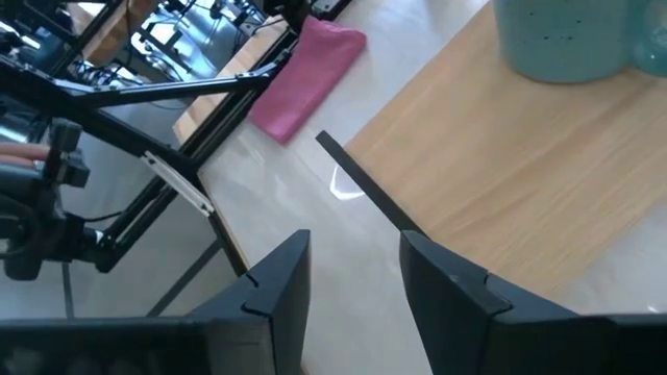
Seen from the camera, the spot at pixel 359,123 lies at a depth of 51.0 centimeters.
The spot at pixel 477,86 appears at a camera distance of 27.0 centimeters.
The spot at pixel 345,147 sits 31.2 centimeters from the camera.
Straight-line distance, the spot at pixel 163,65 to the spot at pixel 359,123: 255.3 centimeters.
Seen from the camera, the spot at pixel 310,152 lies at a depth of 53.6 centimeters.
Comparing how far the spot at pixel 548,125 and the spot at pixel 163,65 are from the camera, the farther is the spot at pixel 163,65.
